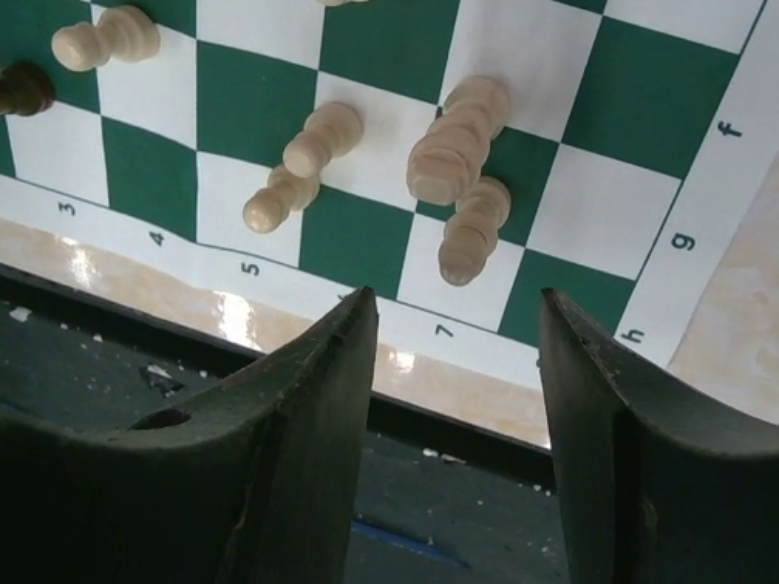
If I rotate the picture 270 degrees clockwise, is the gripper below or above the dark brown pawn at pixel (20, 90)?

Above

If air were blown at the dark brown pawn from the outside inward toward the photo's middle, which way would the dark brown pawn be pushed, left or right?

Right

